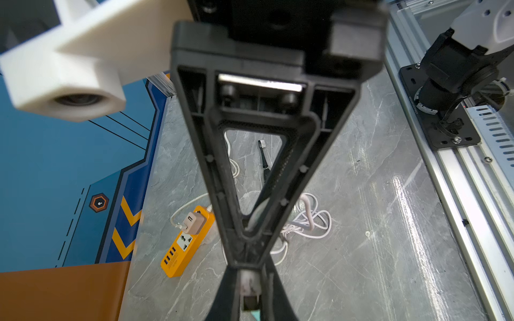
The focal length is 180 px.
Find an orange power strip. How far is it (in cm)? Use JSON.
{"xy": [174, 263], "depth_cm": 42.1}
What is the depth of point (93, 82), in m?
0.076
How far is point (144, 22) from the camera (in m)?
0.072
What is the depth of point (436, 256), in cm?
29.7
